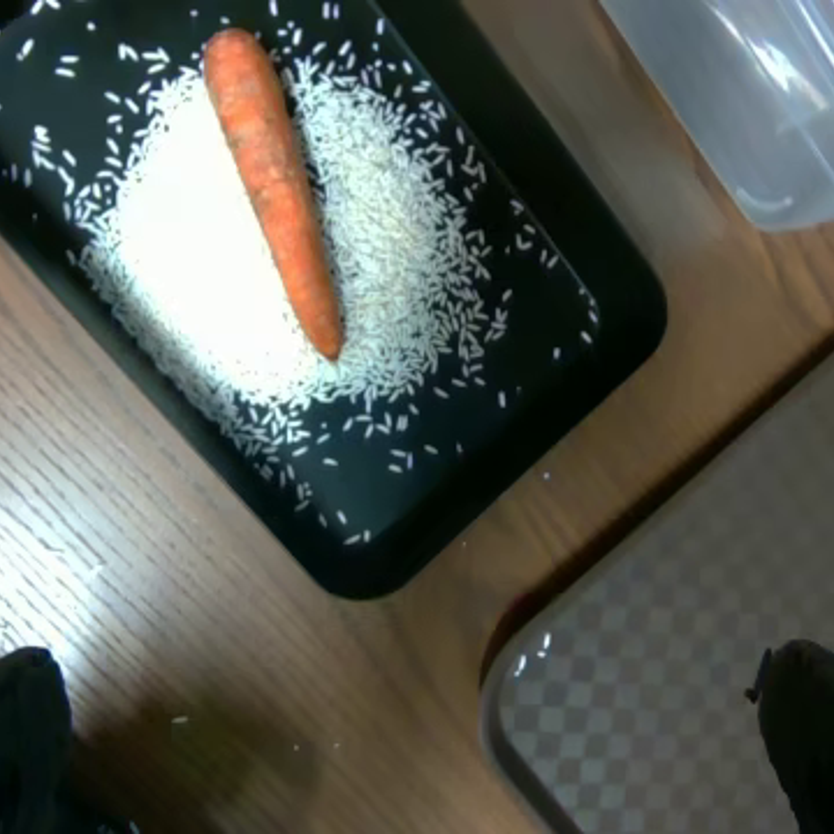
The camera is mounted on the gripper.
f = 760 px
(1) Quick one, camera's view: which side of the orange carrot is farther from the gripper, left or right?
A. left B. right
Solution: A
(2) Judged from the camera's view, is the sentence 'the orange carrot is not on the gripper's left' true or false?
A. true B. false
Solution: B
